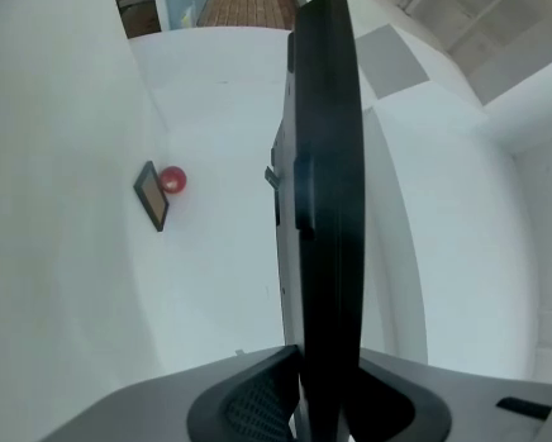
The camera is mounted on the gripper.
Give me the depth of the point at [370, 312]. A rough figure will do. Somewhere near 0.53 m.
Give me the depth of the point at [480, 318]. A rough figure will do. Somewhere near 0.41 m.
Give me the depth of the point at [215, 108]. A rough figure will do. Somewhere near 0.53 m.
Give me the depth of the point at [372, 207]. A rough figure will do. Somewhere near 0.64 m.
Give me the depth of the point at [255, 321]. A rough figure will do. Somewhere near 0.49 m.
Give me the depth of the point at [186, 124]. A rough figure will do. Somewhere near 0.55 m.
